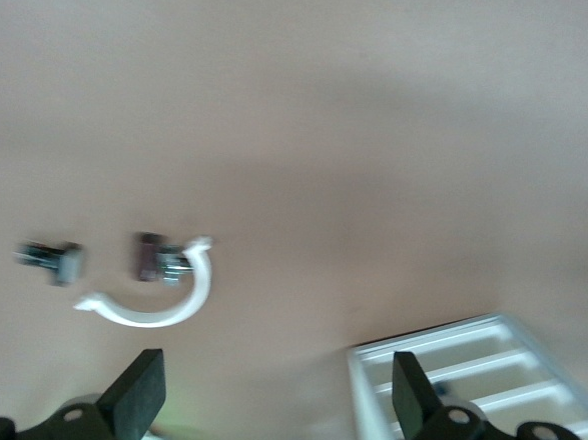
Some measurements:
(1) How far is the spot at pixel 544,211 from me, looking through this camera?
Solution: Around 60.6 cm
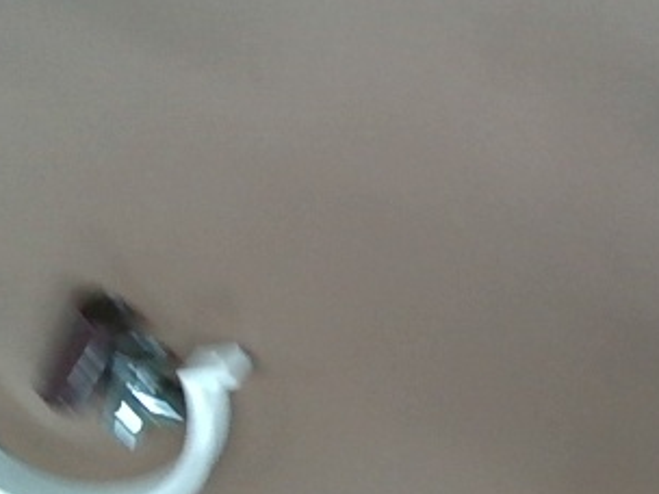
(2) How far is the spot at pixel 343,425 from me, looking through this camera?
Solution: Around 46.4 cm
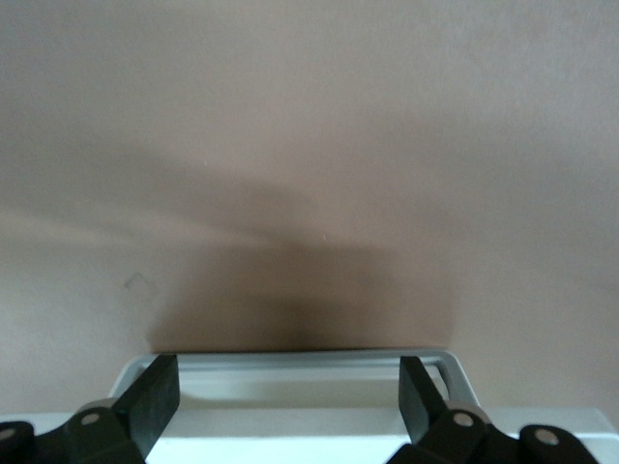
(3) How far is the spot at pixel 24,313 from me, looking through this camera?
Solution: Around 31.7 cm
